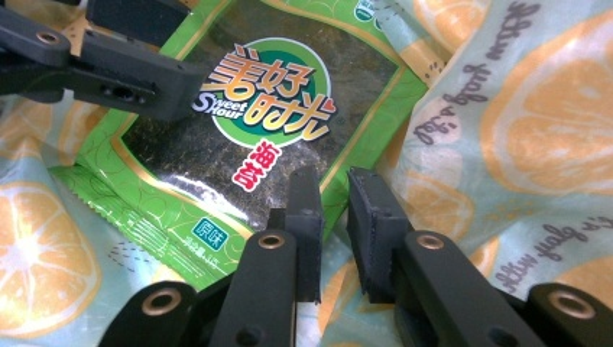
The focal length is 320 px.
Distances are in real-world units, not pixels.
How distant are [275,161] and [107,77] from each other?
0.059 meters

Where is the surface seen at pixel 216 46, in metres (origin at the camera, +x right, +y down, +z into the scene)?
(-0.039, -0.055, 0.137)

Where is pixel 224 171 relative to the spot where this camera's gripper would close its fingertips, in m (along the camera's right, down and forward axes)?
(-0.040, -0.007, 0.010)

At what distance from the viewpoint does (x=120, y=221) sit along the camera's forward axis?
109 millimetres

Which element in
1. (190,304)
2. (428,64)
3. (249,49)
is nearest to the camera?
(190,304)

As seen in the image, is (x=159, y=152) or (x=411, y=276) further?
(x=159, y=152)

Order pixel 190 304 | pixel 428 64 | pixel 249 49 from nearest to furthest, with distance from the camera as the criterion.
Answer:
pixel 190 304
pixel 428 64
pixel 249 49

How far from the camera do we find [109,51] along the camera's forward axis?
0.291 ft

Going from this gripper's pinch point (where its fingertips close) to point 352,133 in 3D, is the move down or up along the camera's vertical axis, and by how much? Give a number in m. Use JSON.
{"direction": "up", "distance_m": 0.019}

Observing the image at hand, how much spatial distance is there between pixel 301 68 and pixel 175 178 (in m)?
0.068

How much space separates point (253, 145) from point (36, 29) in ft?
0.233

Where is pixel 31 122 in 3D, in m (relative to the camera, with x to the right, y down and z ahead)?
(-0.113, -0.021, 0.128)

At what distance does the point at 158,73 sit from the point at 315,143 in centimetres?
5.7

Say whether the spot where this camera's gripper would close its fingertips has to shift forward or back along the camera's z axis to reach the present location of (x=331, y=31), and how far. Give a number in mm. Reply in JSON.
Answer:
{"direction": "forward", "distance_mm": 21}

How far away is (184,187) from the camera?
0.407 ft

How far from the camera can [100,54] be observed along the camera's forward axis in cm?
8.9

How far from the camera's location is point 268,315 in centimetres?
4.9

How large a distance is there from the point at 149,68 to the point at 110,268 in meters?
0.082

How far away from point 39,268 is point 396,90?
5.79 inches

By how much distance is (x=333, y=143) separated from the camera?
0.107 metres

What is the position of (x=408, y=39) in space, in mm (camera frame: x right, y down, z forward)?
(39, -50, 119)

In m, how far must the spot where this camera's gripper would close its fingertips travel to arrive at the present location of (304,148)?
0.020

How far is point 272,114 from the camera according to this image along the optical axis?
0.411ft

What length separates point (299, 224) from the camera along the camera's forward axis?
2.84 inches

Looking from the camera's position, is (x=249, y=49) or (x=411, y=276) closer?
(x=411, y=276)

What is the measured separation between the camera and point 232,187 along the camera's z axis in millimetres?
121

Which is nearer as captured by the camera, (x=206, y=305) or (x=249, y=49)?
(x=206, y=305)
